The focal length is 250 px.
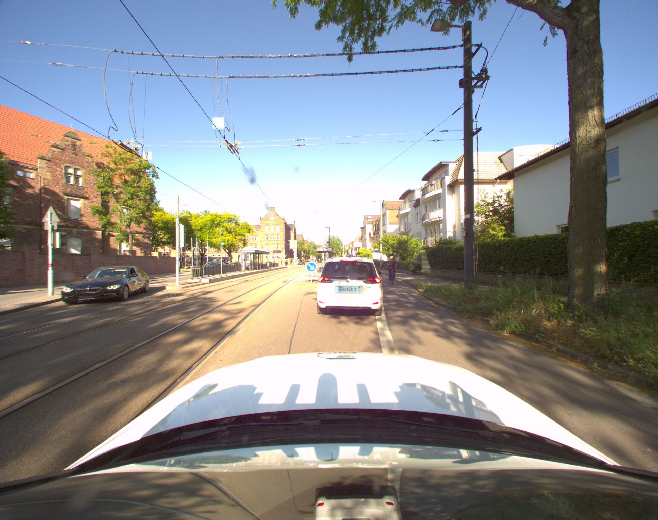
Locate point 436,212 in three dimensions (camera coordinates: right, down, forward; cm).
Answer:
(1090, -479, 2619)

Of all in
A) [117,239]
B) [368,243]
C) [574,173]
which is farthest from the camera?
[368,243]

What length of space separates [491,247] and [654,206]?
573 centimetres

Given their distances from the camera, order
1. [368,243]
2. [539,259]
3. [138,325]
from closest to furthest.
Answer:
[138,325] < [539,259] < [368,243]

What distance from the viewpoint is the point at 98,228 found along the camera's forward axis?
106ft

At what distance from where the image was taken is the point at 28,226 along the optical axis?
2777 cm

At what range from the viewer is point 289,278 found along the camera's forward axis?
21.6 metres

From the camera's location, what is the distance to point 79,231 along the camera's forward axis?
31026 millimetres

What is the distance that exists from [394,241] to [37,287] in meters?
30.1

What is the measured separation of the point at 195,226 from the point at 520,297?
5749 cm

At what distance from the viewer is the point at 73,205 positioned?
30772mm

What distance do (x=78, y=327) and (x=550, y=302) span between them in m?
10.7

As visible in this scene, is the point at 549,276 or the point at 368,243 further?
the point at 368,243

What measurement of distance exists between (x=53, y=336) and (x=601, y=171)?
37.6 ft

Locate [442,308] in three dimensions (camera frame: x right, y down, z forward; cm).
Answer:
(343, 157, 778)

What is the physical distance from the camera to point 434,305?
8514mm

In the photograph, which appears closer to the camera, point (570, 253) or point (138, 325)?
point (570, 253)

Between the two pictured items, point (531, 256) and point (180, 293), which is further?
point (180, 293)

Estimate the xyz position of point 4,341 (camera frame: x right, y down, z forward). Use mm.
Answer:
(-6825, 1704, 5107)

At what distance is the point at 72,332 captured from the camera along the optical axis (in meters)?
5.71

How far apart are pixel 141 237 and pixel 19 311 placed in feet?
114

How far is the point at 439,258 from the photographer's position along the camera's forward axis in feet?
56.7

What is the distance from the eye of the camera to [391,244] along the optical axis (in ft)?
98.4
